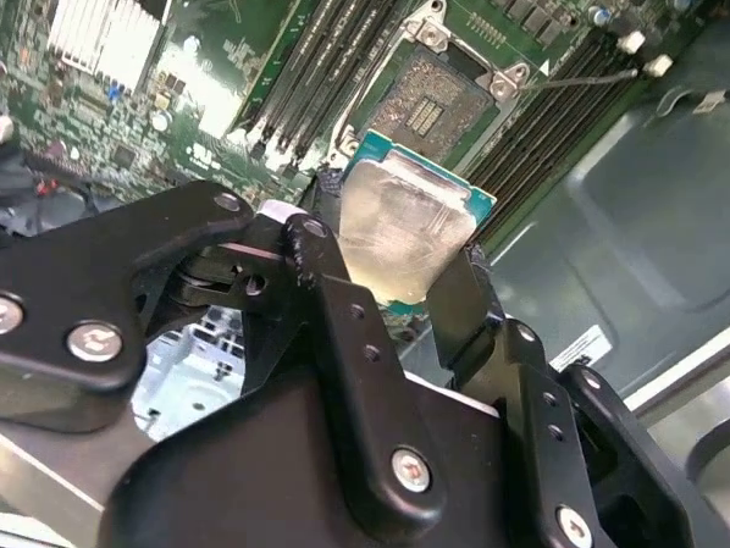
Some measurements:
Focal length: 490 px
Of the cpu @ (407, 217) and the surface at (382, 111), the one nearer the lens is the cpu @ (407, 217).
